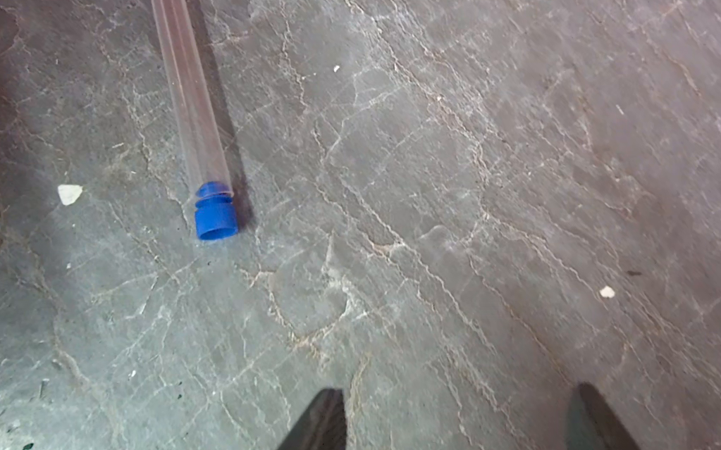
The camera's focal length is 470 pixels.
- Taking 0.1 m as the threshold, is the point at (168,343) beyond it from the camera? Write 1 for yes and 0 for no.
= 1
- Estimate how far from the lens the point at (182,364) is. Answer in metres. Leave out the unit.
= 0.209
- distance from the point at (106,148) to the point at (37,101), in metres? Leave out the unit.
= 0.035
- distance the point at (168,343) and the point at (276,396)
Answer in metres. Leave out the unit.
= 0.046
